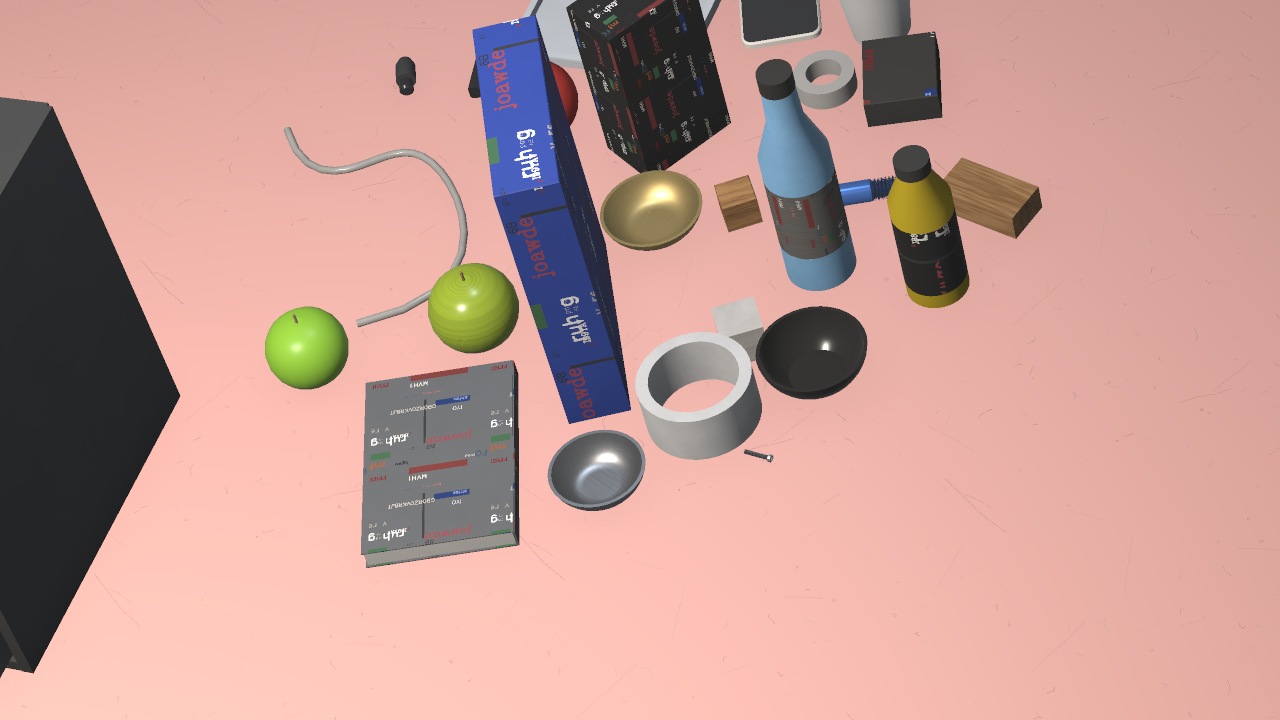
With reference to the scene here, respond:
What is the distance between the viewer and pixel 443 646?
10.309ft

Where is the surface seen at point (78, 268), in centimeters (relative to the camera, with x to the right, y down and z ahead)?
(-45.5, -7.4, 319.4)

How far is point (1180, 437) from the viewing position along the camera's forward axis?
313.1 centimetres

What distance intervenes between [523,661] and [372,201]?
0.555 metres

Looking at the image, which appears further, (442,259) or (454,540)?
(442,259)

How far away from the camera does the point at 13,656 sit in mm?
3212

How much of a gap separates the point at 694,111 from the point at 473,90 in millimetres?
233

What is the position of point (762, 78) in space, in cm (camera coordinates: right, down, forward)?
(9.8, -22.6, 316.2)

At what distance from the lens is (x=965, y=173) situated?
3.334 meters

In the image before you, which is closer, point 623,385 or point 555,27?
point 623,385

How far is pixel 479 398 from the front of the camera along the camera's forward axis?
3.286m

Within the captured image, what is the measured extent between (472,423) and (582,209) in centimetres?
20.3

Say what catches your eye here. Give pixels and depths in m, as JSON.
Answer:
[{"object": "block", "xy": [993, 198], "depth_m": 3.308}, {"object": "cube", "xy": [738, 203], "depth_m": 3.357}]

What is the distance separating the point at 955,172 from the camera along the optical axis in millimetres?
3337

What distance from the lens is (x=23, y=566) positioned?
10.411 ft

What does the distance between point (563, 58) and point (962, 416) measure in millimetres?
582

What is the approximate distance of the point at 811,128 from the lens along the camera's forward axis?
3206 millimetres

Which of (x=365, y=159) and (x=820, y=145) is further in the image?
(x=365, y=159)
